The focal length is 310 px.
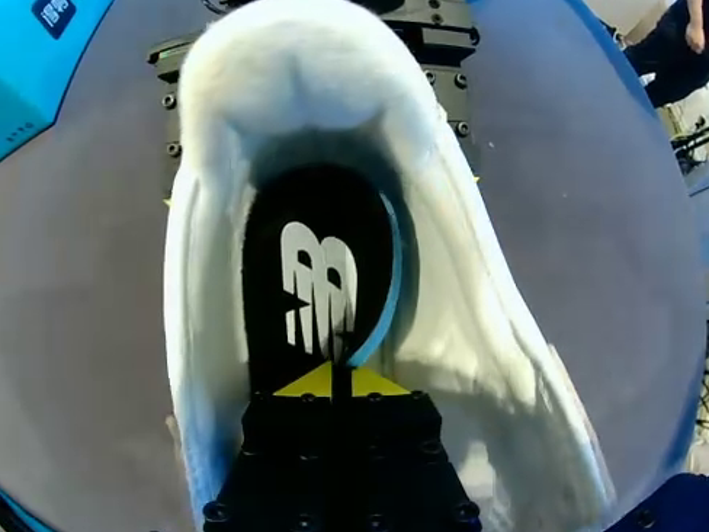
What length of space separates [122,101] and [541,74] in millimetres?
331

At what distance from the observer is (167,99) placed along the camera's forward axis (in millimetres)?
91

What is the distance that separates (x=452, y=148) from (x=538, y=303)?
0.132 metres

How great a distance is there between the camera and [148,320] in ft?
0.459

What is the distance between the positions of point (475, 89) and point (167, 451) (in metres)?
0.299

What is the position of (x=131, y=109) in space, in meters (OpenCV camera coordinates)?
(-0.159, -0.109, 0.155)

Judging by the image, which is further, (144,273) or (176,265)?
(144,273)

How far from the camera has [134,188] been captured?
149mm

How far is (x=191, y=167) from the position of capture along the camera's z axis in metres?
0.058

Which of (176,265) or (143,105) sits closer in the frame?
(176,265)

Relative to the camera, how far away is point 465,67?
0.570 feet

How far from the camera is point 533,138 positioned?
0.556 feet

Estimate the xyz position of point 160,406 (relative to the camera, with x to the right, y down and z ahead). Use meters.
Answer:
(-0.106, 0.081, 0.134)

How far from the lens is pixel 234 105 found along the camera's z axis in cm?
5.1

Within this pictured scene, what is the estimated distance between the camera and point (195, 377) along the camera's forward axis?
6.4cm

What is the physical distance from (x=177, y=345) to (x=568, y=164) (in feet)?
0.776

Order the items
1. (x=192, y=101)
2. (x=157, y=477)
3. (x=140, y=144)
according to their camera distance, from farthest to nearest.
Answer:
(x=140, y=144), (x=157, y=477), (x=192, y=101)
